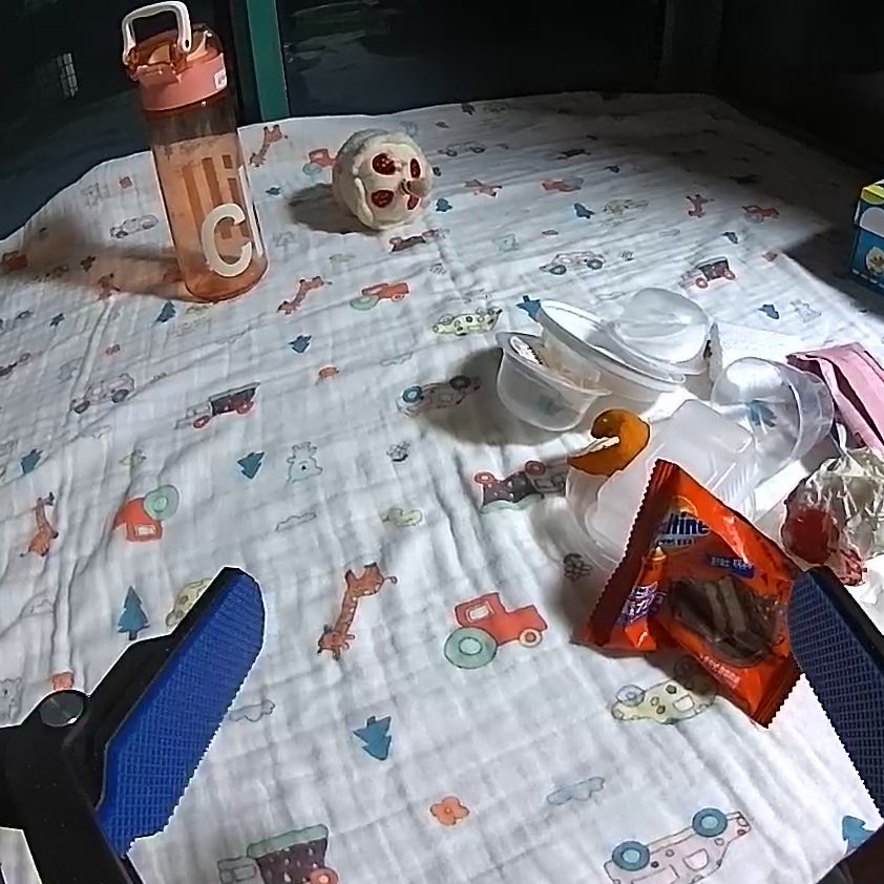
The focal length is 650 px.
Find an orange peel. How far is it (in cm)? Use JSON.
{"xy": [612, 438], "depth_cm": 30.5}
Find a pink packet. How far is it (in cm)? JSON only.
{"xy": [879, 419], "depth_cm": 32.5}
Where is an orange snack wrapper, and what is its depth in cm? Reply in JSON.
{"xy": [695, 617], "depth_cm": 24.8}
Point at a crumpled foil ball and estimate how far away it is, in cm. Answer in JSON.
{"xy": [851, 496], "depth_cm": 23.7}
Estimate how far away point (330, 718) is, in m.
0.235
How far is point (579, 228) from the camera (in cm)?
55.2
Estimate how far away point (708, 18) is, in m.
0.829
